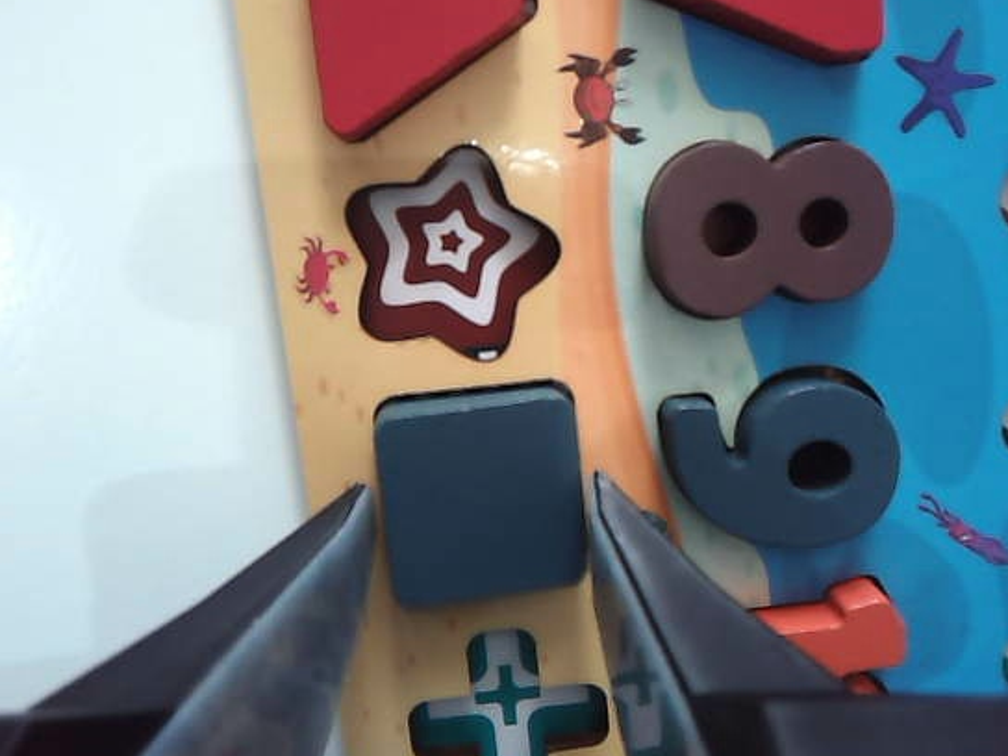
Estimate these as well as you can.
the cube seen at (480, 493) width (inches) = 1.2
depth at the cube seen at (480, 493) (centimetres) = 12.7
